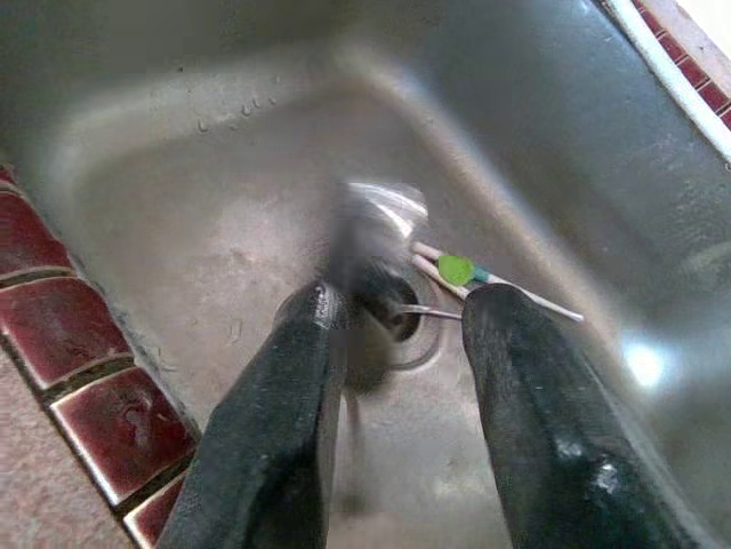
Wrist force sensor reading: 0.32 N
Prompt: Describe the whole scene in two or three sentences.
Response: The camera looks down into a metal sink, with two dark gripper fingers reaching in from the bottom of the view. Near the drain are a blurred shiny object, some thin pale sticks and a small bright green spot. Dark red tiles line the sink on the left, and more red tiles show at the top right.

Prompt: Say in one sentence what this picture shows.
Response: A gripper with two dark fingers is reaching into a metal sink bordered by red tiles, where a few thin items lie near the drain.

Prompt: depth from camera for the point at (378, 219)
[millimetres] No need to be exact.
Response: 317

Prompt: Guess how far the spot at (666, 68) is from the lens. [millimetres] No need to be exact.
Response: 258

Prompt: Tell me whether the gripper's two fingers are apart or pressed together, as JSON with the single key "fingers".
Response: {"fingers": "apart"}

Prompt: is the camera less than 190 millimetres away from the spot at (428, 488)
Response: No

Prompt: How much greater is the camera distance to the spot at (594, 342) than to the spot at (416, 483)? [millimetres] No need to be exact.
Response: 77

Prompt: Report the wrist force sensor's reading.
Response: 0.32 N

